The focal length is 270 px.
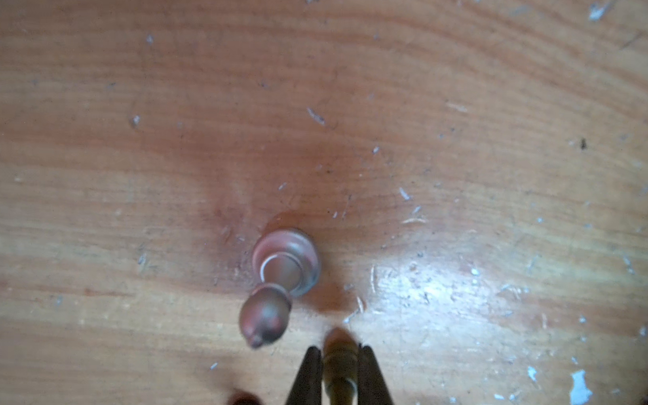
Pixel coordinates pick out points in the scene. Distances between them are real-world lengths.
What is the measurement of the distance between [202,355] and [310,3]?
0.14 metres

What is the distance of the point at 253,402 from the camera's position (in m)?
0.12

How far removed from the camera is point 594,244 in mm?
96

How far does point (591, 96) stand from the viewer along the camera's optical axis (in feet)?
0.27

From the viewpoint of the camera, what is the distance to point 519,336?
108mm

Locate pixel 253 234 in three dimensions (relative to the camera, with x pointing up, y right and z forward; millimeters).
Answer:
(-12, -27, 102)

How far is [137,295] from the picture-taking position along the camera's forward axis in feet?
0.37

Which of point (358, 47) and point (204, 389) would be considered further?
point (204, 389)

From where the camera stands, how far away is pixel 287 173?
0.313 ft

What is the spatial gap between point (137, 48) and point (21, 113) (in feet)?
0.16

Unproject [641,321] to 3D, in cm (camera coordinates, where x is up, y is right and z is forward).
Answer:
(-4.6, 13.1, 10.3)

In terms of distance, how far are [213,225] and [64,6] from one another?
2.99 inches

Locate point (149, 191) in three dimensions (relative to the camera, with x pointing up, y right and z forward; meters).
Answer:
(0.004, -0.064, 0.100)

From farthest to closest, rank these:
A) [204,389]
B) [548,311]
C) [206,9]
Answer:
[204,389] → [548,311] → [206,9]

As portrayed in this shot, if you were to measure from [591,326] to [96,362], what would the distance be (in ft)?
0.71

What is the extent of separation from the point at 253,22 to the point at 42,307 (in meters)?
0.14

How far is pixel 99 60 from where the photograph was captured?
3.50 inches

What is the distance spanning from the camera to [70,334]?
0.395 ft

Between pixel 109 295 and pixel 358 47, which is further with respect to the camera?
pixel 109 295

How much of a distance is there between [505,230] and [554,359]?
0.07 m

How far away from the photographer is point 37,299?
0.12m

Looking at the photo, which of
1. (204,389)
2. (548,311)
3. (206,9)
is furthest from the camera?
(204,389)
